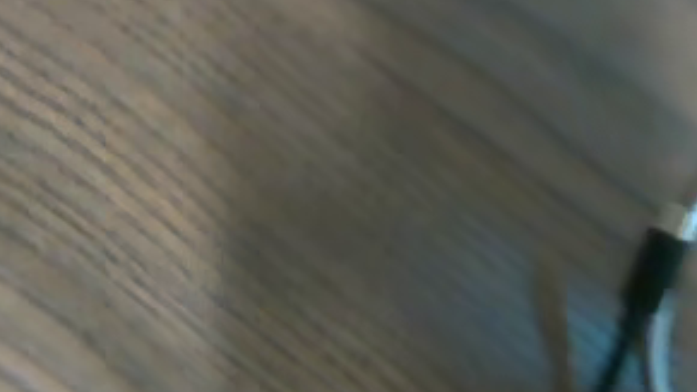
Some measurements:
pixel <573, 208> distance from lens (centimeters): 20.4
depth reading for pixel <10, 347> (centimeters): 17.7
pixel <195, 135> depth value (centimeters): 19.5
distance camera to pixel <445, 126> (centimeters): 20.5
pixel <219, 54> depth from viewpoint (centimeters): 20.1
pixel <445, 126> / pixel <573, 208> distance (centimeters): 4.0
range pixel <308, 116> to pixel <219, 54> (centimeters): 2.6
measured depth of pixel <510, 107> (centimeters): 20.9
